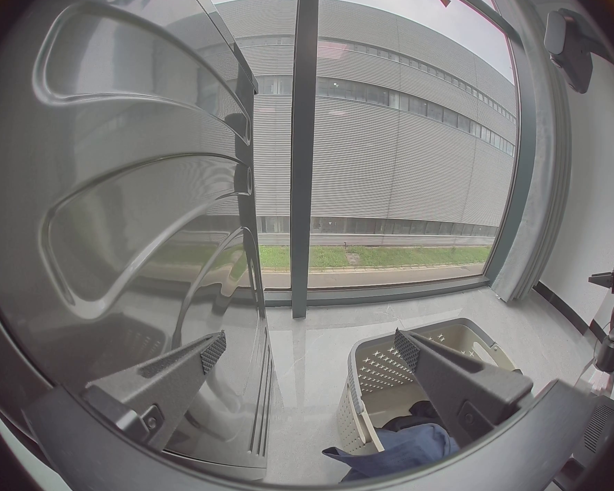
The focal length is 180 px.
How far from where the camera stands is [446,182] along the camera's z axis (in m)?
0.761

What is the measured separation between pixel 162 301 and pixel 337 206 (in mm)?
755

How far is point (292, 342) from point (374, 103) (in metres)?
1.060

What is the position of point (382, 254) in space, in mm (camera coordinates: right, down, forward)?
(399, 48, 907)

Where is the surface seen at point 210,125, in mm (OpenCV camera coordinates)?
(-89, -110, 134)

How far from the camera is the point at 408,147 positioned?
682 millimetres

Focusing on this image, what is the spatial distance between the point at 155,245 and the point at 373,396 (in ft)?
2.305

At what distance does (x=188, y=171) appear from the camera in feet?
0.369

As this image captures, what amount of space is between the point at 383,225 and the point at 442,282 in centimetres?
65.1

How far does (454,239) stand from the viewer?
915mm

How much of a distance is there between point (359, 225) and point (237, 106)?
0.726m

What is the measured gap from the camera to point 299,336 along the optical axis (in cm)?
73.6

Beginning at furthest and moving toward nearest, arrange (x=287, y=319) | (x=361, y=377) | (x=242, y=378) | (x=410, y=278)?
(x=410, y=278) > (x=287, y=319) > (x=361, y=377) > (x=242, y=378)

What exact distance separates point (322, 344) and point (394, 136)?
0.945 metres

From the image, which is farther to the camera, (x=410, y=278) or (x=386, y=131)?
(x=410, y=278)

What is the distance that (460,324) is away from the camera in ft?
1.205

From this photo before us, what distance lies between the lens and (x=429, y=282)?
101.3 cm

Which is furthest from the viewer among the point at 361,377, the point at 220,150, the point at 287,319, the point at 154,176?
the point at 287,319

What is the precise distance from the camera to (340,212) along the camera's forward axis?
2.603 ft

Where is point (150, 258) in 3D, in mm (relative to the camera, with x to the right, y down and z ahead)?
(-86, 8, 80)

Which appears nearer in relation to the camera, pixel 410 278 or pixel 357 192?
pixel 357 192

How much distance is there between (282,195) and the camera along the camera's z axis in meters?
0.689

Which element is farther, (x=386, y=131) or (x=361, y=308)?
(x=361, y=308)
